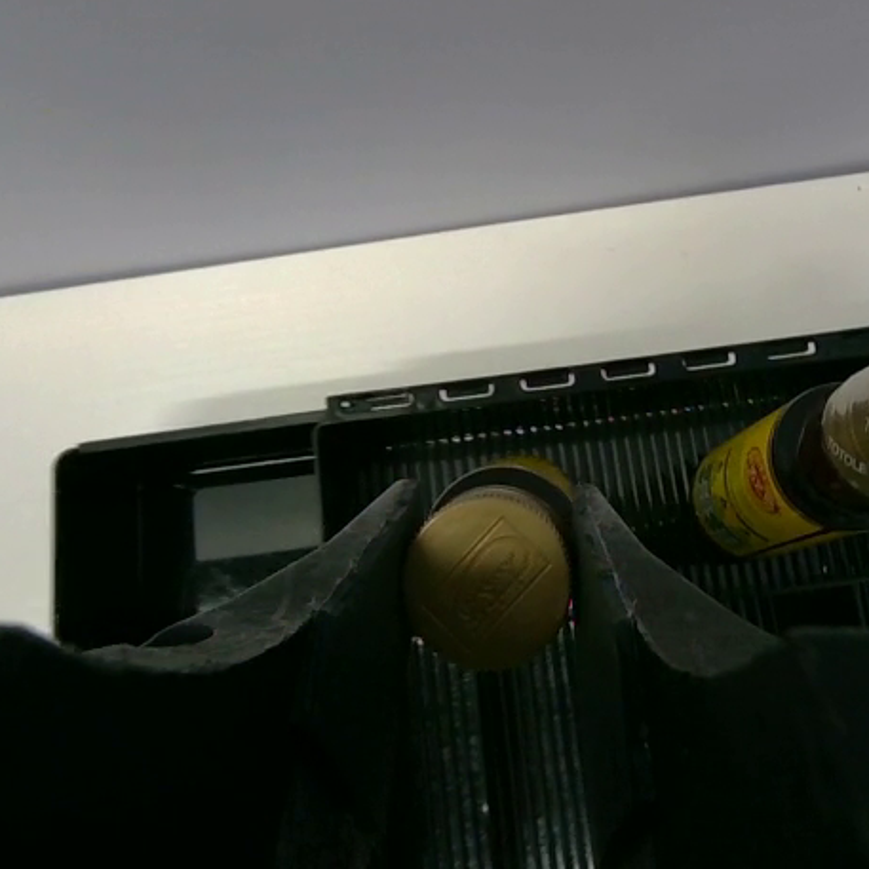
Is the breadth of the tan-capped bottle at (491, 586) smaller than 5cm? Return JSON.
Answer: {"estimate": true}
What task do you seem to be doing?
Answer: Gripping a bottle in a black rack
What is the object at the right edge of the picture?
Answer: A bottle with a yellow label
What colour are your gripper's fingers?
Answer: The gripper's fingers are black.
